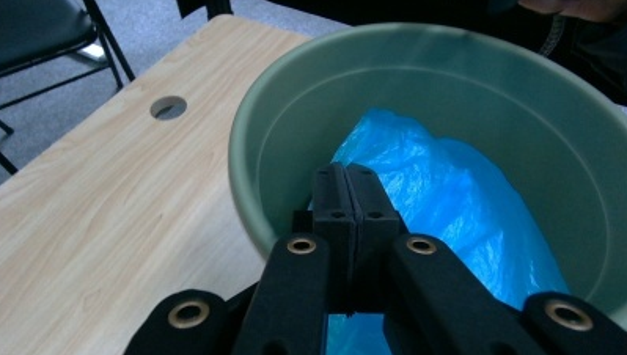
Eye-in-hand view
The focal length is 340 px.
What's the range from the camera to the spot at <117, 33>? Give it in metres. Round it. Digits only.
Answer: 1.60
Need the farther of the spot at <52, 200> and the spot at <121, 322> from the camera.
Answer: spot at <52, 200>
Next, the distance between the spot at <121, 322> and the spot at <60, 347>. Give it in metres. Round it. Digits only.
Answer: 0.05
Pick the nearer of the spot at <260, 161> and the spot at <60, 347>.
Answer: spot at <260, 161>
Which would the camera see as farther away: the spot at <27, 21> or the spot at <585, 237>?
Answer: spot at <27, 21>
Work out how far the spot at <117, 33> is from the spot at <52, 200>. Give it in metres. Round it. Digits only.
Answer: 1.56
